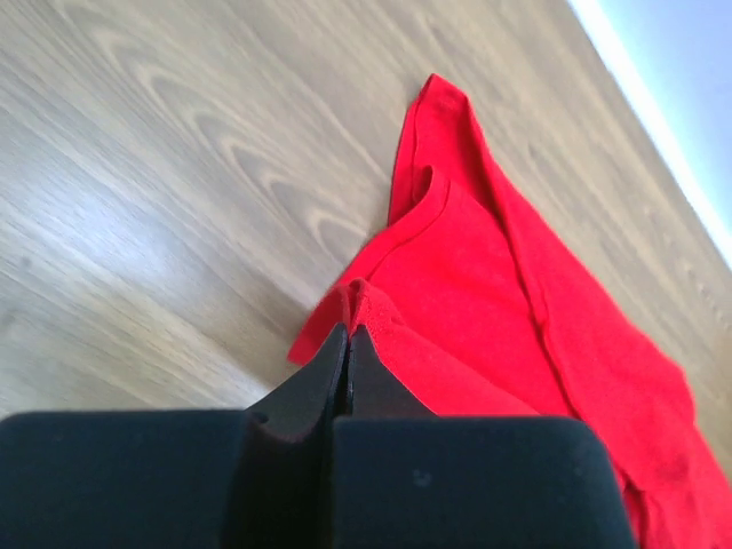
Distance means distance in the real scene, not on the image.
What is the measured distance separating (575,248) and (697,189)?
0.743 ft

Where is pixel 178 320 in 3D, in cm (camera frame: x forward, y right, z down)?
(22.7, -9.7, 2.1)

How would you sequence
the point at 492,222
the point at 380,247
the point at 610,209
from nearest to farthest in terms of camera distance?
1. the point at 380,247
2. the point at 492,222
3. the point at 610,209

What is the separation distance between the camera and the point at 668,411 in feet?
1.256

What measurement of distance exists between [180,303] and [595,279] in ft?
1.011

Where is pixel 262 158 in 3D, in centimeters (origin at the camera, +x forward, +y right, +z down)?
(25.1, -6.0, -6.8)

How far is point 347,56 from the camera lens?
27.9cm

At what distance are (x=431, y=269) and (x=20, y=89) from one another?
0.229 metres

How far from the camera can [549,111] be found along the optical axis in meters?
0.371

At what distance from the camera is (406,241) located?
280 millimetres

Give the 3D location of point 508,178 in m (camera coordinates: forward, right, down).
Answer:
(0.318, 0.099, -0.072)

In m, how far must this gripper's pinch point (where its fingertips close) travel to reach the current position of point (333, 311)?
0.108

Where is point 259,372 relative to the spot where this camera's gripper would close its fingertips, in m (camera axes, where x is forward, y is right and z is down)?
(0.097, -0.054, 0.032)

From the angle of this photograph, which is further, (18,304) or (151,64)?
(151,64)

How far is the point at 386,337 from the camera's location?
259 millimetres

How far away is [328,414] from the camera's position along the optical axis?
0.079 m

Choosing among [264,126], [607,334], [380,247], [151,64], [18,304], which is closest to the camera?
[18,304]

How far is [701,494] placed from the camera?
15.33 inches

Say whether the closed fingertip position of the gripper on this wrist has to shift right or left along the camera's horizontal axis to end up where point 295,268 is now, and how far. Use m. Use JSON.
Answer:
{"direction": "left", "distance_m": 0.036}

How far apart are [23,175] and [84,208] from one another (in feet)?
0.087

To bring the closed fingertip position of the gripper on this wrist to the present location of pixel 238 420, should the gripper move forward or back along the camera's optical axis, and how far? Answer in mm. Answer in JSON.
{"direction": "back", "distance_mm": 112}

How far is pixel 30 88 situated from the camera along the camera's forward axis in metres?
0.199

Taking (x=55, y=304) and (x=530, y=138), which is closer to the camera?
(x=55, y=304)

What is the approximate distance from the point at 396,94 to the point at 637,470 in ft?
1.162

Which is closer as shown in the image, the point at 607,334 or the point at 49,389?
the point at 49,389

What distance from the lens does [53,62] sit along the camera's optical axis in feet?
0.669

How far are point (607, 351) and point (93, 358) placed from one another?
1.161 feet
